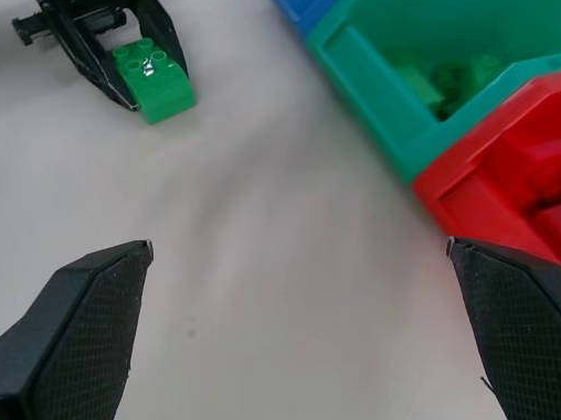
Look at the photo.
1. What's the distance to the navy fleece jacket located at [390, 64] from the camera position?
The camera can't see the navy fleece jacket from here.
2. Give the pixel coordinates of a green block.
[154, 79]
3. Estimate the distance from the camera to point [474, 267].
Roughly 3.6 inches.
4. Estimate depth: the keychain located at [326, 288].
I'd need a view that shows the keychain, and this one doesn't.
